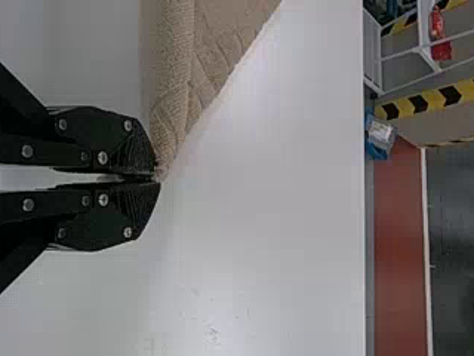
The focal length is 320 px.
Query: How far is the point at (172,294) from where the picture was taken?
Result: 27cm
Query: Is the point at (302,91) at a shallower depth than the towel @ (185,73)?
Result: No
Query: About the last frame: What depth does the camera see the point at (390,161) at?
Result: 229cm
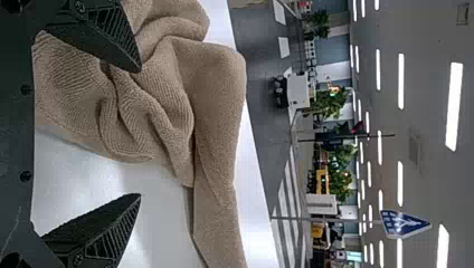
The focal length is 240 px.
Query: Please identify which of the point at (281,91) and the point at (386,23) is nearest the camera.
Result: The point at (281,91)
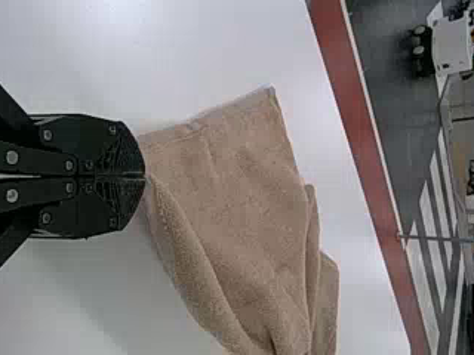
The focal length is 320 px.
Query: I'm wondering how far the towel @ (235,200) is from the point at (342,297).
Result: 36cm
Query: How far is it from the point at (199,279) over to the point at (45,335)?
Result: 12cm
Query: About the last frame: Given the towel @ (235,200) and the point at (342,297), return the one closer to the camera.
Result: The towel @ (235,200)
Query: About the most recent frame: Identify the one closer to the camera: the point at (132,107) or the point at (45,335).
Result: The point at (45,335)
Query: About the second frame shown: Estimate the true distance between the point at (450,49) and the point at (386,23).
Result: 359cm
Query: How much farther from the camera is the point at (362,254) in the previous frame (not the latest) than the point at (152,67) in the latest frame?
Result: 818cm
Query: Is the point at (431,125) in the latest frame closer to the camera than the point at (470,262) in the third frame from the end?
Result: No
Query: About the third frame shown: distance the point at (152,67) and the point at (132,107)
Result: 5cm
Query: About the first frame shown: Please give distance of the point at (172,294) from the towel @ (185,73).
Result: 18cm
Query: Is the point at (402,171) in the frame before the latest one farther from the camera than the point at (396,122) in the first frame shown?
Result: Yes
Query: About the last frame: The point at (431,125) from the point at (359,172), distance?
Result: 326cm
